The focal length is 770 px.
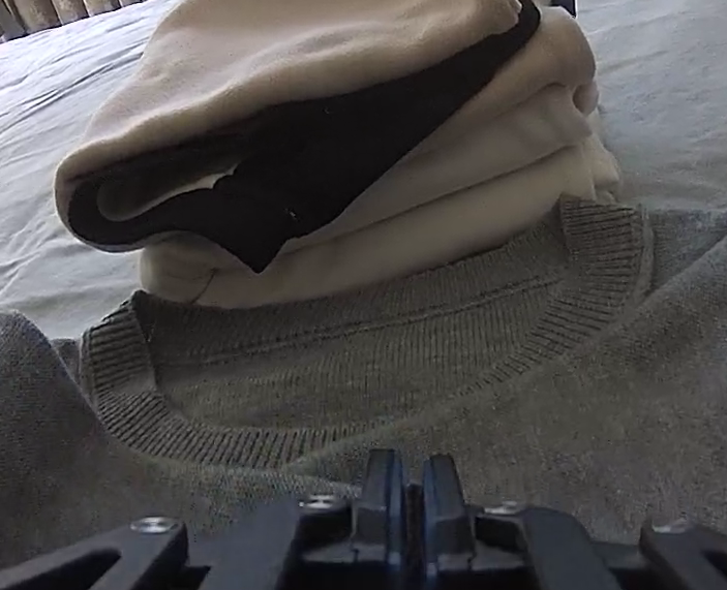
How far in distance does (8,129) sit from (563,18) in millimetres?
715

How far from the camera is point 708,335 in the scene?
0.18 meters

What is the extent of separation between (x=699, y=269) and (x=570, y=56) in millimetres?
79

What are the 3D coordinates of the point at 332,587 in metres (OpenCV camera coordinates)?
(-0.004, 0.035, 0.088)

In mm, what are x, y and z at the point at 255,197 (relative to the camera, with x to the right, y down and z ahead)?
(-34, -30, 238)

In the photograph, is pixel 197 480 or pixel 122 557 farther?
pixel 197 480

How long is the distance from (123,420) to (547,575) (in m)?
0.19

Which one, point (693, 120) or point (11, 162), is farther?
point (11, 162)

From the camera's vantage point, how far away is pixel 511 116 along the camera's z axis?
0.779 ft

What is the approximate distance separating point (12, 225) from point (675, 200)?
1.360 ft

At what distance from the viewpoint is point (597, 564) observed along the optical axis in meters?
0.08

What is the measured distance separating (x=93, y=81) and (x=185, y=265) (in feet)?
2.12

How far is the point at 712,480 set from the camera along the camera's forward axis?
149mm

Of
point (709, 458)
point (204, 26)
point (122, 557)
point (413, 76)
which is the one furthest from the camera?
point (204, 26)

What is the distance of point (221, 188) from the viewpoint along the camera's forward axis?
24.3cm

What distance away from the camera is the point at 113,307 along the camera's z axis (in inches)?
12.87

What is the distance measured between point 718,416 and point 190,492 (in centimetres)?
12.3

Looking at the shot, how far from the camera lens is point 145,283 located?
275 mm

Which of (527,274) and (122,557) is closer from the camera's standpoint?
(122,557)

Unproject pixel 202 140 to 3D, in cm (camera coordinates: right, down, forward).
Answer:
(-5.4, -5.1, 24.8)

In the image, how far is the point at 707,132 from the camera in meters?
0.28

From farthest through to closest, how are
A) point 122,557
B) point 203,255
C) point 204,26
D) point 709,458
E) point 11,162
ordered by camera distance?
point 11,162 → point 204,26 → point 203,255 → point 709,458 → point 122,557

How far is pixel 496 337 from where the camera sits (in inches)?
8.60
